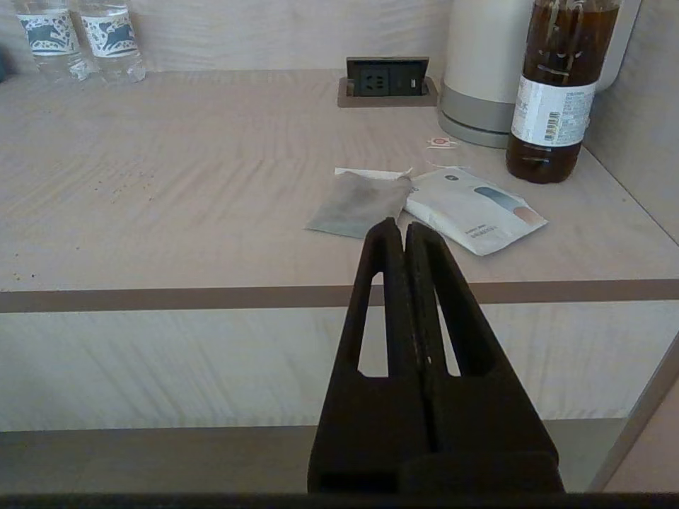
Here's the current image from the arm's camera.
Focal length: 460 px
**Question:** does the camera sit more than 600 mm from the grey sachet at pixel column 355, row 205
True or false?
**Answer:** False

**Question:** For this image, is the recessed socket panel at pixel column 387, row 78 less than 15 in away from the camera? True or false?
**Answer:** False

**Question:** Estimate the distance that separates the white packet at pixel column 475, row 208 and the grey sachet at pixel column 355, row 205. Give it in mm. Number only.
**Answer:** 99

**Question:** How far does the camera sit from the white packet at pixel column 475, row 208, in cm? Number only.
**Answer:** 36.5

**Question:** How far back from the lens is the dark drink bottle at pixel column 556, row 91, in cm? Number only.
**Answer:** 35.3

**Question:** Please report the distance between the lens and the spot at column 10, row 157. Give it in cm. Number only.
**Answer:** 50.6

